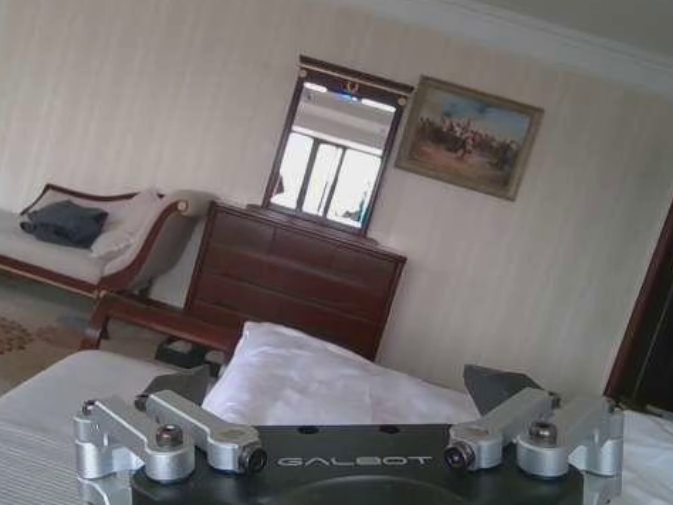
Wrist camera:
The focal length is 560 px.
(1) Figure out the length of the black cloth @ (64,223). Answer in m.
Solution: 0.42 meters
(2) Guess how far the dresser is from the lens. Answer in m.
Solution: 3.21 meters
